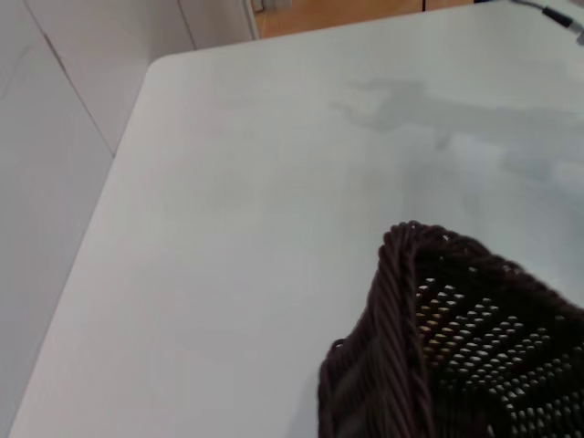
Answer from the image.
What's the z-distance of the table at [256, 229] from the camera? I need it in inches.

approximately 21.8 in

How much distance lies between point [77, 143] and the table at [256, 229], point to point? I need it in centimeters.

approximately 22.2 cm

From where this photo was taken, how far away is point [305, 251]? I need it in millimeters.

approximately 520 mm

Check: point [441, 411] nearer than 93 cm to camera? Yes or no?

yes

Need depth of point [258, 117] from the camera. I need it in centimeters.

approximately 67.8 cm

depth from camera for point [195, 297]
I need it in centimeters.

approximately 51.3 cm

